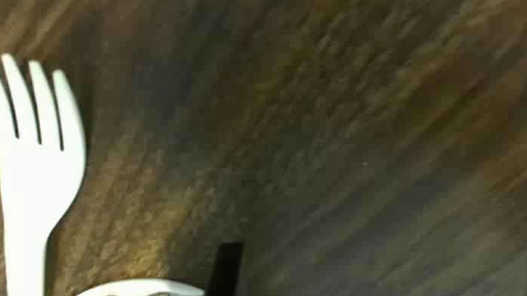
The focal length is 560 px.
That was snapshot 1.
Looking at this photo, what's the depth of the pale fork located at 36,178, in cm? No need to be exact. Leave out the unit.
17
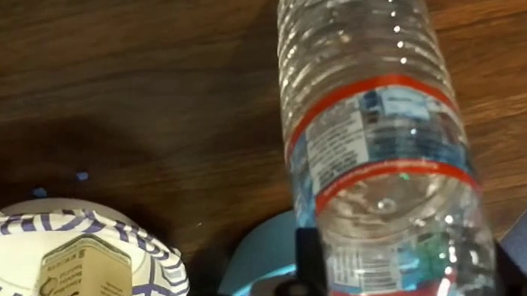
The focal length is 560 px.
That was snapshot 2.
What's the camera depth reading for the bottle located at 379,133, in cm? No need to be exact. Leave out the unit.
17
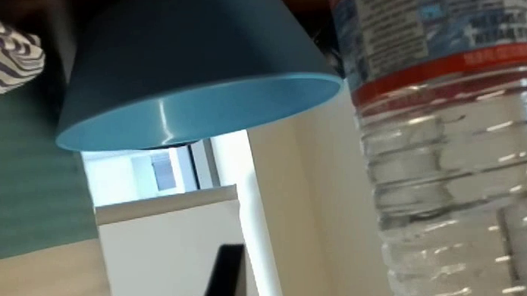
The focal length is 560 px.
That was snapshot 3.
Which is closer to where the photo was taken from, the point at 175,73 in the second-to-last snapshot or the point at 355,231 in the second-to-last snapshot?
point at 355,231 in the second-to-last snapshot
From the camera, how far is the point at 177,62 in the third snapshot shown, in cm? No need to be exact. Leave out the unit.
28
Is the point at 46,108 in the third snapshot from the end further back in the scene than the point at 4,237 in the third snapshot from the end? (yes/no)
no
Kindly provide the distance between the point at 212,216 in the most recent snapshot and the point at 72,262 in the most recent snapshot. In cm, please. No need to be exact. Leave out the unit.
94
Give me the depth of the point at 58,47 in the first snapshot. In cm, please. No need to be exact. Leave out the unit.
15
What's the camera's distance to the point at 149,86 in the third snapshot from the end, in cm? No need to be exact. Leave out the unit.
16
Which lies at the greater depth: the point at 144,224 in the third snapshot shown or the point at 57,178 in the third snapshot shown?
point at 144,224 in the third snapshot shown
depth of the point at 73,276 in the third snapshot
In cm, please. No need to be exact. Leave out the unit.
35
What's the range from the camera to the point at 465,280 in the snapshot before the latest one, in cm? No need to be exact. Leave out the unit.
14
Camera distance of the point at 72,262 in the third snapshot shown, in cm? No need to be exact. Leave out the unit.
35
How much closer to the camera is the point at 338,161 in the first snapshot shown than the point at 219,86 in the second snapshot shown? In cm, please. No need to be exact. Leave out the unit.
13
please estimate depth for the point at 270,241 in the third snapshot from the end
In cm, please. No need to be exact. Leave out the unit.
17
